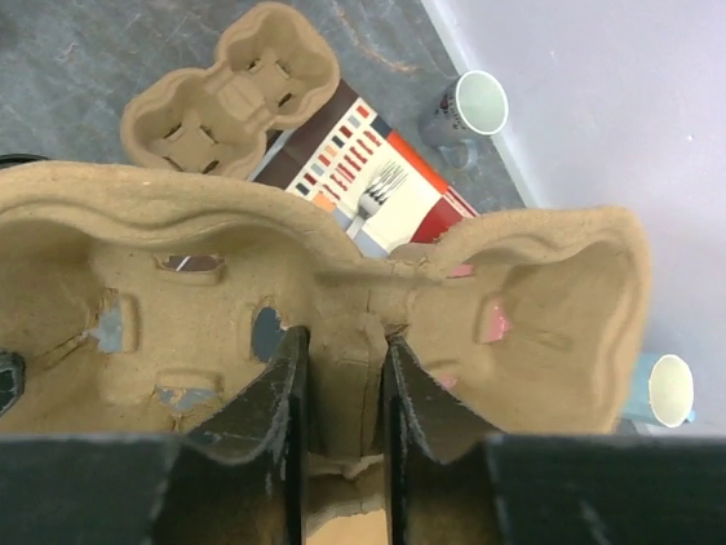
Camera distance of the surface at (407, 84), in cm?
I'd say 59.1 centimetres.

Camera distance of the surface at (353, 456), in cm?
I'd say 12.5 centimetres.

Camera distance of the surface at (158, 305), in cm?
I'd say 15.0 centimetres.

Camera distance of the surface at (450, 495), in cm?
I'd say 4.9 centimetres.

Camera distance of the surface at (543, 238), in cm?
I'd say 14.5 centimetres.

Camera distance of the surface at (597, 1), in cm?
I'd say 49.8 centimetres.

